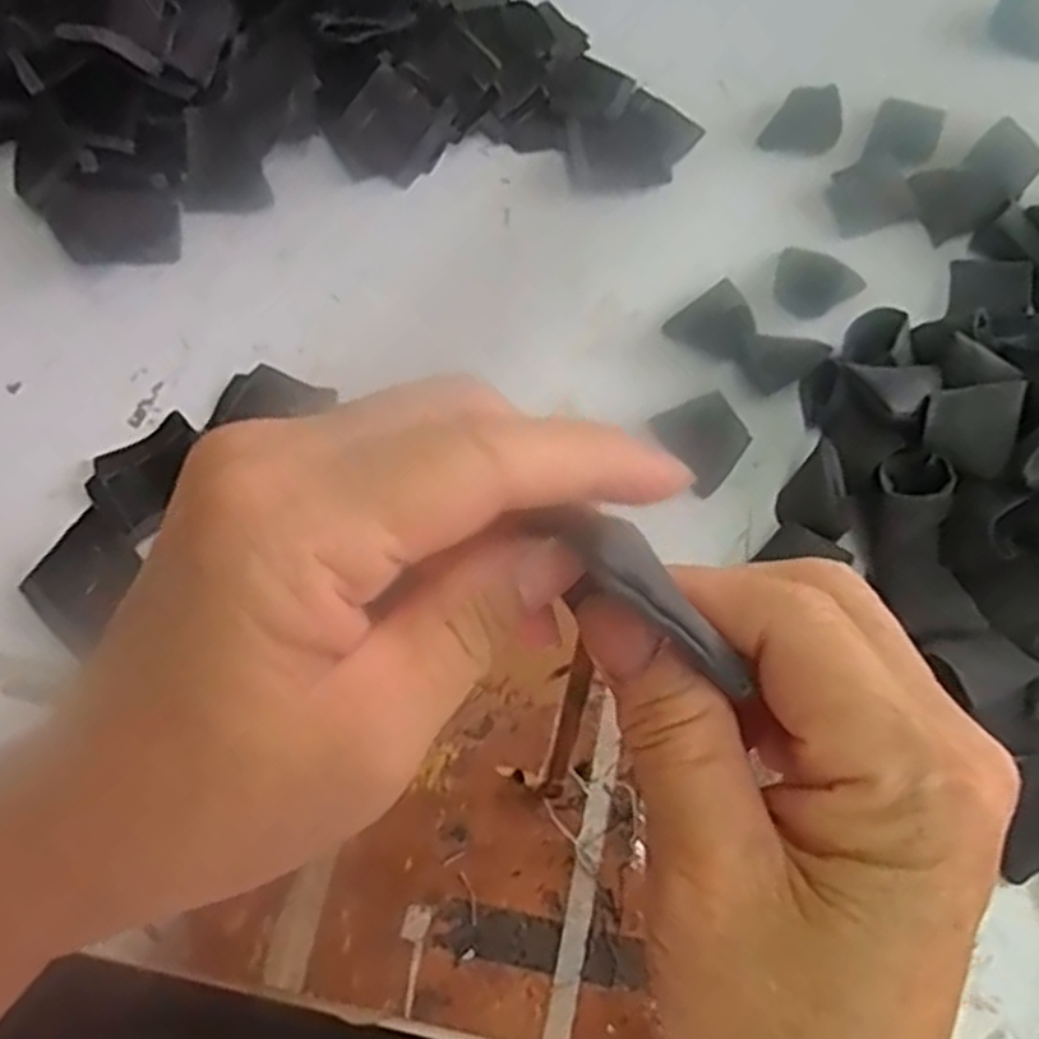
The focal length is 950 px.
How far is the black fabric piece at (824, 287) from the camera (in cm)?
48.0
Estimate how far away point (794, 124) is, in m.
0.489
